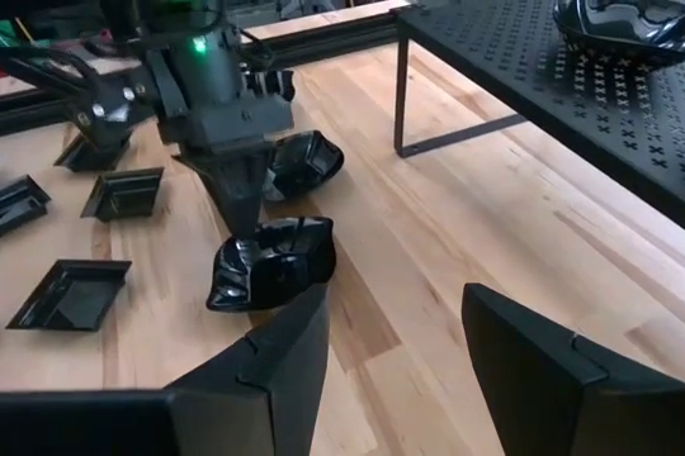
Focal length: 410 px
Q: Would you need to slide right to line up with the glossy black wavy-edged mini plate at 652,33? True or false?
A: True.
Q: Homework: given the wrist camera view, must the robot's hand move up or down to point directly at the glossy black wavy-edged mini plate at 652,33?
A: up
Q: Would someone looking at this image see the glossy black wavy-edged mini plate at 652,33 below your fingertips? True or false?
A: False.
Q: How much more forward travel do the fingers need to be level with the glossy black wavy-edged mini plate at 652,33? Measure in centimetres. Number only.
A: 17.2
